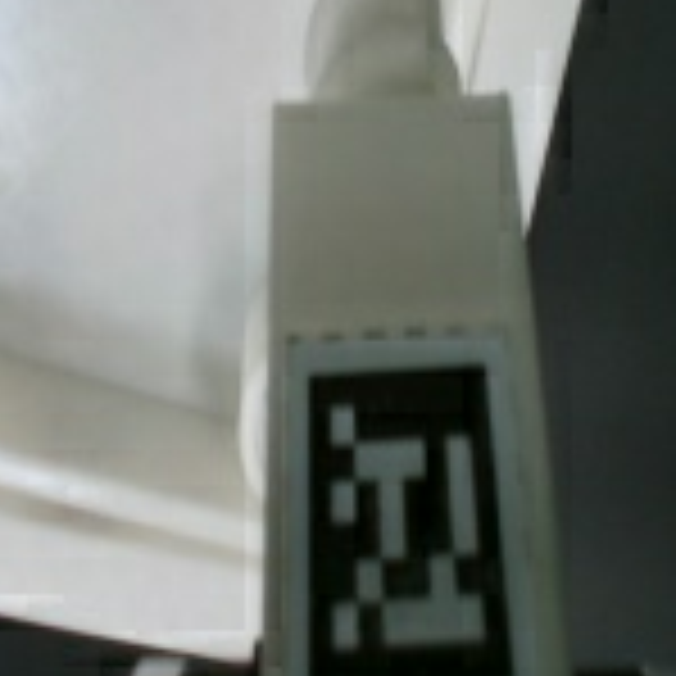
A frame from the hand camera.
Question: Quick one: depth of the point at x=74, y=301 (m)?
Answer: 0.205 m

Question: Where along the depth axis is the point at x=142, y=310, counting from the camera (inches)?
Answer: 8.2 in

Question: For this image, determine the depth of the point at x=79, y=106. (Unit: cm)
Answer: 18.9 cm

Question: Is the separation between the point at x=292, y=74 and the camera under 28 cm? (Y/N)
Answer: Y

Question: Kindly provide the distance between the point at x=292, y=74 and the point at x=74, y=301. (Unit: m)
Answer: 0.072 m

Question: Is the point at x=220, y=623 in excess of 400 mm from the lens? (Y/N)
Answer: N

